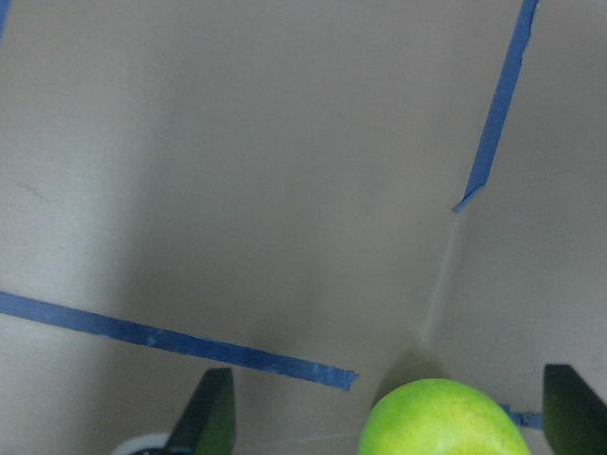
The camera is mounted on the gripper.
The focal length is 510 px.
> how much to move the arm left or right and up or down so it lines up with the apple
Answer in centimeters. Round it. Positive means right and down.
+2, +4
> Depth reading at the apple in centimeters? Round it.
21
